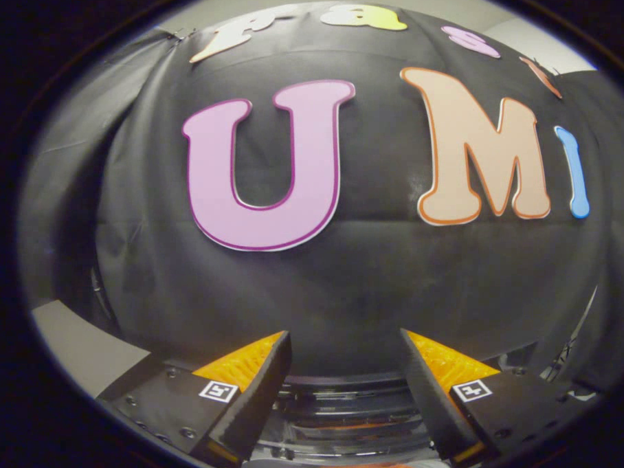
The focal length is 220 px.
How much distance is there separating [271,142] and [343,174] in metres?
0.122

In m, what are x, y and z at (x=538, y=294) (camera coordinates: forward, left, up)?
(0.265, -0.454, -0.138)

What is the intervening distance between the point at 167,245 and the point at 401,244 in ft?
1.325

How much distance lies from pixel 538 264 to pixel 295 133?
0.505 metres

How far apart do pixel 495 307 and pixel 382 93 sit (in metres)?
0.452

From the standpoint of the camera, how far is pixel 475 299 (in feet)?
0.932

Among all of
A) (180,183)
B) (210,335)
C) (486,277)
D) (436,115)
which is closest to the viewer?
(436,115)

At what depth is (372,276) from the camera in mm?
301

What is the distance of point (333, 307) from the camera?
31.8cm

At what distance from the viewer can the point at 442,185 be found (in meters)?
0.254

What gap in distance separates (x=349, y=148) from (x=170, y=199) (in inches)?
12.64

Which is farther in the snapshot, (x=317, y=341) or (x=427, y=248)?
(x=317, y=341)

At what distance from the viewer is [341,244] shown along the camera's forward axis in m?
0.300

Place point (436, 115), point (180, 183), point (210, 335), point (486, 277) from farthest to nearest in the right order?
point (210, 335)
point (180, 183)
point (486, 277)
point (436, 115)

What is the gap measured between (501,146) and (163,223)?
599mm

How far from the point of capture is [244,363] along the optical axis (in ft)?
0.312

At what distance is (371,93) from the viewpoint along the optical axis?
26.0cm

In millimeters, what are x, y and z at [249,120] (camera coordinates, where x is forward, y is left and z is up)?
(304, 106, 203)

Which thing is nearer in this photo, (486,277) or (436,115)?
(436,115)

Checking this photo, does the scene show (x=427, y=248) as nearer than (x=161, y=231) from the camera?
Yes

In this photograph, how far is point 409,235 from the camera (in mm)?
283

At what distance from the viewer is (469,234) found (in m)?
0.271

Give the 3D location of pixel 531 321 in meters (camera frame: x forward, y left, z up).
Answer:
(0.268, -0.459, -0.213)
